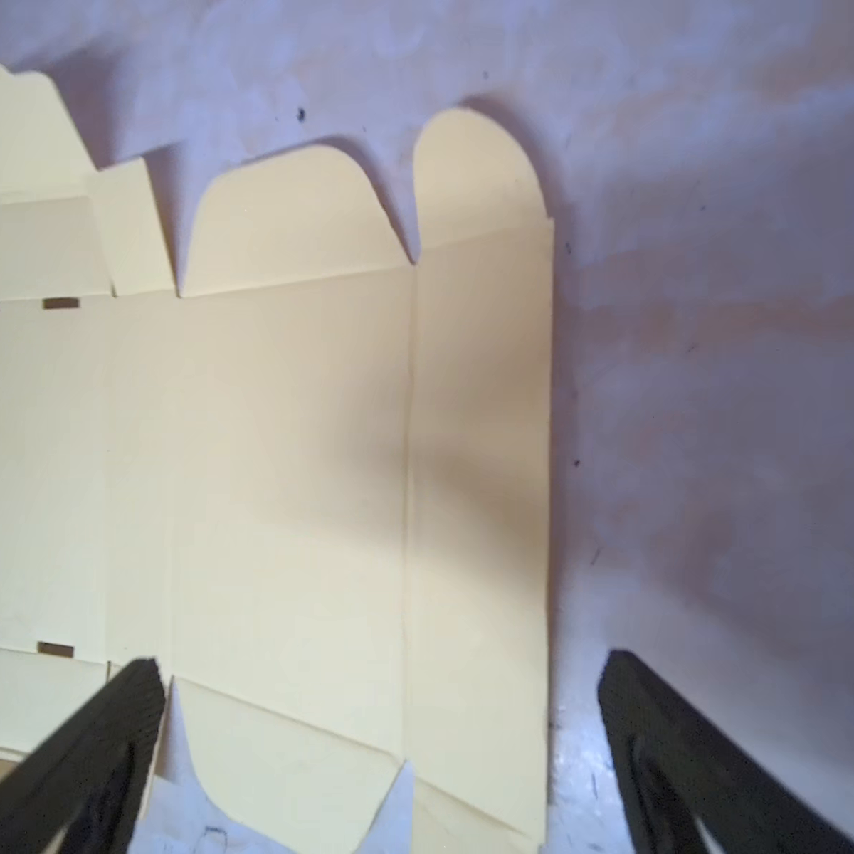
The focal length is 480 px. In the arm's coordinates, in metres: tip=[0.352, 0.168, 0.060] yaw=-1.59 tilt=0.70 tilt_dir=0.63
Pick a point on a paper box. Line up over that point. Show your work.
Paper box: at (231, 478)
Where the gripper would land: (447, 615)
Error right in the image ≈ -0.081 m
Error up in the image ≈ 0.035 m
Image right, in the arm's axes = (cos(yaw), sin(yaw)) = (cos(-1.59), sin(-1.59)) = (-0.019, -1.000)
Image up, in the arm's axes = (-sin(yaw), cos(yaw)) = (1.000, -0.019)
Move = error right * image right + error up * image up = -0.081 * (-0.019, -1.000) + 0.035 * (1.000, -0.019) = (0.037, 0.080) m
Goal = tip + move = (0.352, 0.168) + (0.037, 0.080) = (0.389, 0.248) m
Length of the move = sqrt(0.037^2 + 0.080^2) = 0.088 m
Lined up before the move (within 0.02 m)? 0.088 >= 0.02, so no
